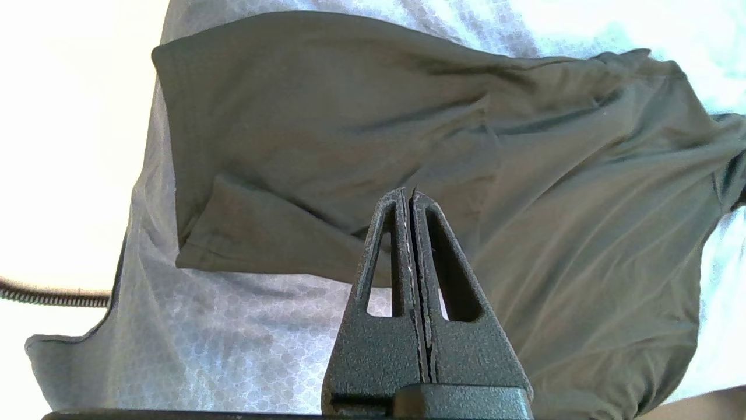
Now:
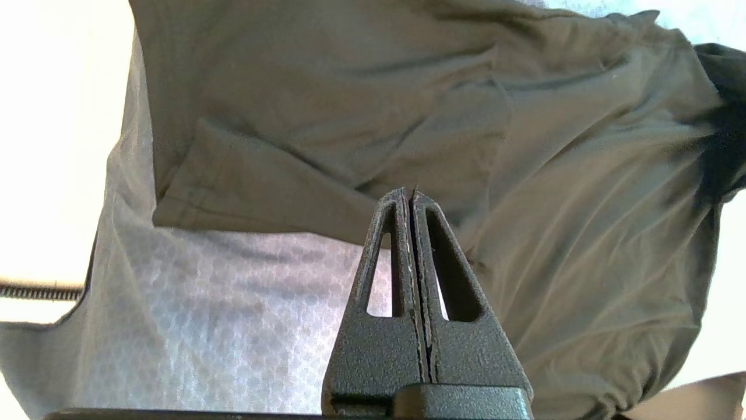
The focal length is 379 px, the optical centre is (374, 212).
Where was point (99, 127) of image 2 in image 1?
[120, 143]
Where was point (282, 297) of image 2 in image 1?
[289, 330]
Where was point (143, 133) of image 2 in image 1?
[166, 181]
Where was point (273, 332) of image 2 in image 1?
[280, 361]
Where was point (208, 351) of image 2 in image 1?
[223, 377]
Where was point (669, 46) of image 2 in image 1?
[665, 77]
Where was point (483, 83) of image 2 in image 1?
[475, 130]
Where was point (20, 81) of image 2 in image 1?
[49, 102]
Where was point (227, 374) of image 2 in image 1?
[239, 398]
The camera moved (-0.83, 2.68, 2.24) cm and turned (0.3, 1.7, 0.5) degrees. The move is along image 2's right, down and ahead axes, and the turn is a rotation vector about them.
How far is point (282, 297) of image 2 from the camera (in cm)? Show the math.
In image 1: (289, 330)
Lens distortion: small
Without the rotation = (289, 330) rotated by (-0.3, -1.7, -0.5) degrees = (278, 334)
Disparity in y = 334 − 297 = 37 px
Pixels from centre = 334 − 212 = 122 px
Depth = (focal length × move down − pixels from centre × move ahead) / disparity = (379 × 2.68 − 122 × 2.24) / 37 = (1015.72 − 273.28) / 37 = 742.44 / 37 = 20.1 cm
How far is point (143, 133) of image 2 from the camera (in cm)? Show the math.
In image 1: (166, 181)
Lens distortion: small
Without the rotation = (166, 181) rotated by (-0.3, -1.7, -0.5) degrees = (151, 184)
Disparity in y = 184 − 133 = 51 px
Pixels from centre = 184 − 212 = -28 px
Depth = (focal length × move down − pixels from centre × move ahead) / disparity = (379 × 2.68 − (-28) × 2.24) / 51 = (1015.72 − (-62.72)) / 51 = 1078.44 / 51 = 21.1 cm
